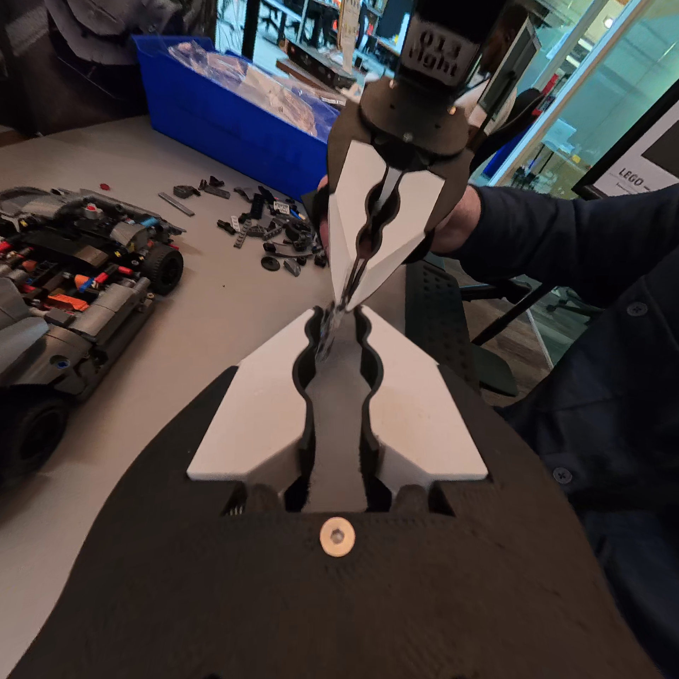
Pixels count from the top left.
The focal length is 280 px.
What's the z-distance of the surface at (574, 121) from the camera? 121.0 in
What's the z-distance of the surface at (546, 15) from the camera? 159.8 in
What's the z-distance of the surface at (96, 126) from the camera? 15.4 in
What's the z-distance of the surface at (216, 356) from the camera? 10.2 in
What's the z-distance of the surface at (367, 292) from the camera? 6.2 in
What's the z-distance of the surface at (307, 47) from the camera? 56.5 in
